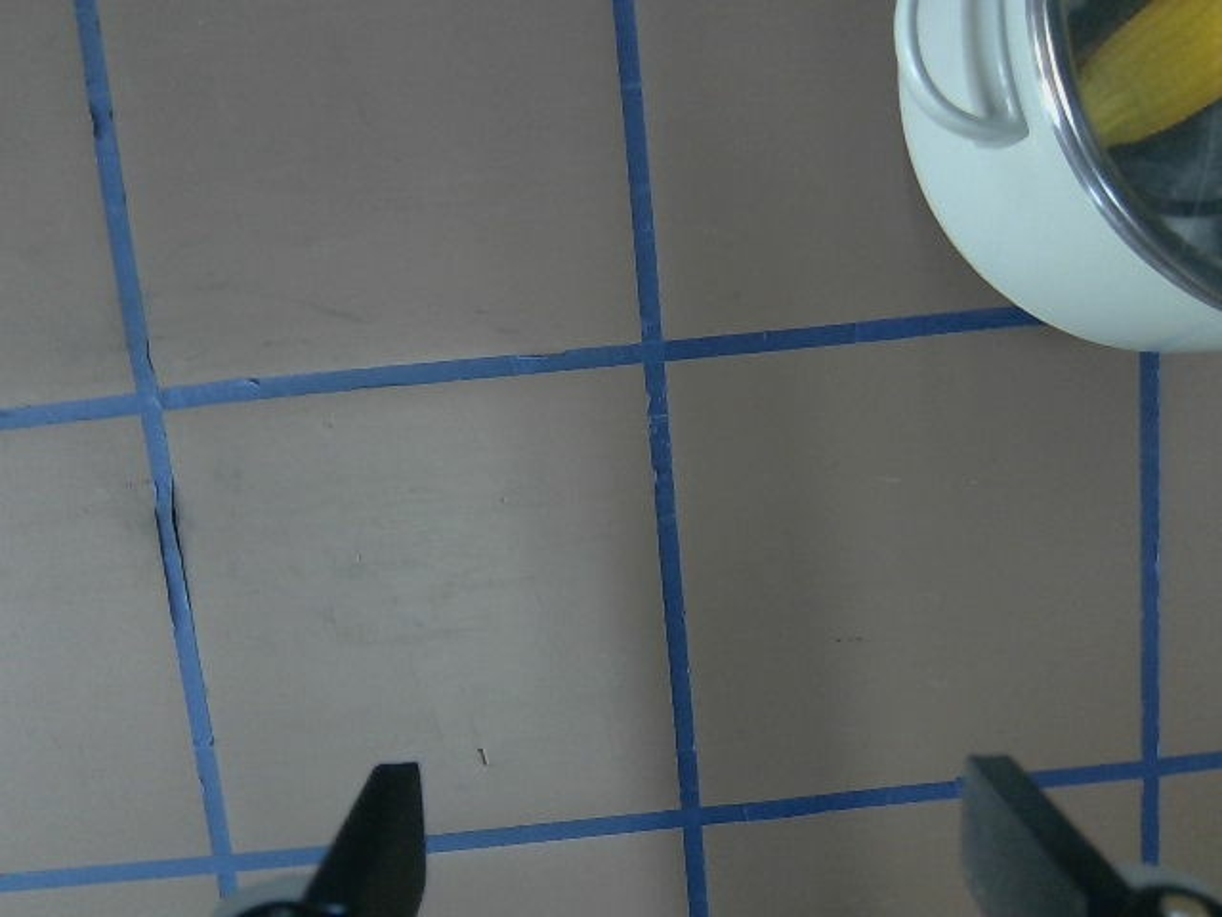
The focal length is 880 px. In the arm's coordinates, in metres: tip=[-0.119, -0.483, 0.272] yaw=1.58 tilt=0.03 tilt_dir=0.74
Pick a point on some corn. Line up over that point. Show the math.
Corn: pixel (1156, 71)
Where the gripper would land: (632, 509)
Offset right in the picture ≈ 0.195 m
Offset up in the picture ≈ 0.180 m
Picture right, in the arm's axes = (cos(yaw), sin(yaw)) = (cos(1.58), sin(1.58)) = (-0.009, 1.000)
Picture up, in the arm's axes = (-sin(yaw), cos(yaw)) = (-1.000, -0.009)
Move = offset right × picture right + offset up × picture up = 0.195 × (-0.009, 1.000) + 0.180 × (-1.000, -0.009) = (-0.182, 0.193) m
New position = tip + move = (-0.119, -0.483) + (-0.182, 0.193) = (-0.301, -0.290) m
Length of the move = √((-0.182)² + 0.193²) = 0.265 m
Lined up to begin with (within 0.02 m)? 0.265 ≥ 0.02, so no
